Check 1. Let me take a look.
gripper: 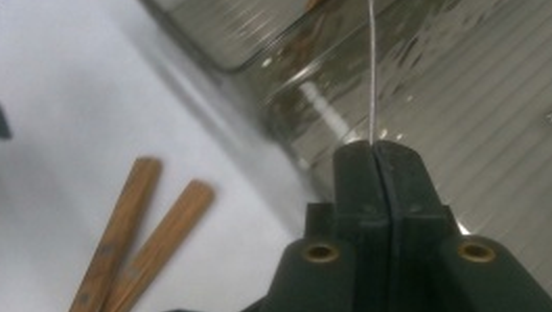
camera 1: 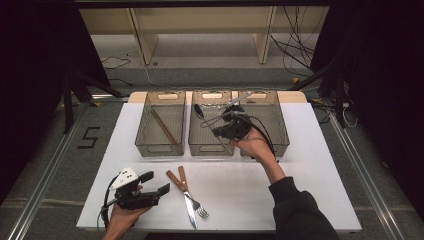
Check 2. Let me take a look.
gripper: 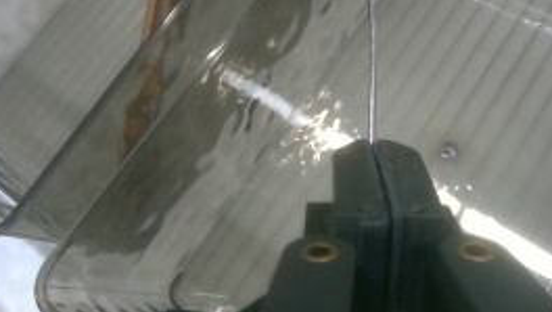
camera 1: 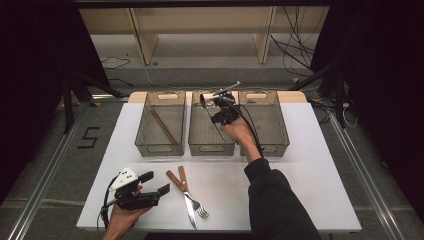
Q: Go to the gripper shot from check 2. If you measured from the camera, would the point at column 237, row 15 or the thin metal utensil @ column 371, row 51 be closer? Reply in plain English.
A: The point at column 237, row 15 is closest.
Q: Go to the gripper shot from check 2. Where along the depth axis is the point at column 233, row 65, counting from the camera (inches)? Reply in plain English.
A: 7.1 inches, roughly.
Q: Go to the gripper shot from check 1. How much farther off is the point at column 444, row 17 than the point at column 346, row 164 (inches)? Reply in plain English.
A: 6.2 inches, approximately.
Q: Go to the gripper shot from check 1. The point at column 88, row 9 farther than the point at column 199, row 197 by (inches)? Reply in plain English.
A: 4.3 inches farther.
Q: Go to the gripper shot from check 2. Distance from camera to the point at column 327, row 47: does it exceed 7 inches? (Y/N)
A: Y
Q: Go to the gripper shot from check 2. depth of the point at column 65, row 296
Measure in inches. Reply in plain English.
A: Close to 6.1 inches.
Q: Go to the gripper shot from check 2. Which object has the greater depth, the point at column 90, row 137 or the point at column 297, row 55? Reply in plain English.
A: The point at column 297, row 55 is more distant.
